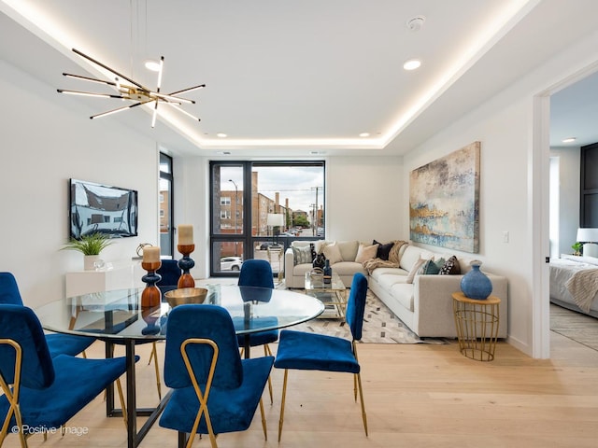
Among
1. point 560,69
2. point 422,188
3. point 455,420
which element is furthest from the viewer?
point 422,188

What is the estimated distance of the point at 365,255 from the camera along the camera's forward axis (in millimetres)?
5371

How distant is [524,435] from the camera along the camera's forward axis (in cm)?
171

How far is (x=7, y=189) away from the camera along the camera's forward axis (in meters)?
2.51

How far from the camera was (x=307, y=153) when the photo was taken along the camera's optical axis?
5.63 meters

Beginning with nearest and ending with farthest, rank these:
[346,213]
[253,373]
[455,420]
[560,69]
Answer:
1. [253,373]
2. [455,420]
3. [560,69]
4. [346,213]

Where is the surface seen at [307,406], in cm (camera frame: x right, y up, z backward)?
(6, -124, -199)

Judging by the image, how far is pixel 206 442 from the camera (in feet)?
5.48

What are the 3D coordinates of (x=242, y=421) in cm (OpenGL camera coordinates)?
(-24, -83, -123)

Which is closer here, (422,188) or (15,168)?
(15,168)

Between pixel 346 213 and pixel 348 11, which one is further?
pixel 346 213

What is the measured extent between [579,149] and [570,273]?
10.9 ft

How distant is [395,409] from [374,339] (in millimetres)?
1128

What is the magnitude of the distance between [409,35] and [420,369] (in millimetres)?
2733

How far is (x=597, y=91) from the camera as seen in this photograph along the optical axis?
3.33 m

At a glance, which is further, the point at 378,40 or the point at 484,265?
the point at 484,265

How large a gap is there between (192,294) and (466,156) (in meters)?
3.42

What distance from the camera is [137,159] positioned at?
4.41m

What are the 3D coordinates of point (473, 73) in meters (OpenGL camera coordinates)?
(1.55, 1.34, -2.60)

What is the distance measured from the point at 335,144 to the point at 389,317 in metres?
3.24

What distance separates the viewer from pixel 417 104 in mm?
3752

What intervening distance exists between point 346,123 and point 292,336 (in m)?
3.47

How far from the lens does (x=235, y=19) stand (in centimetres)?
215
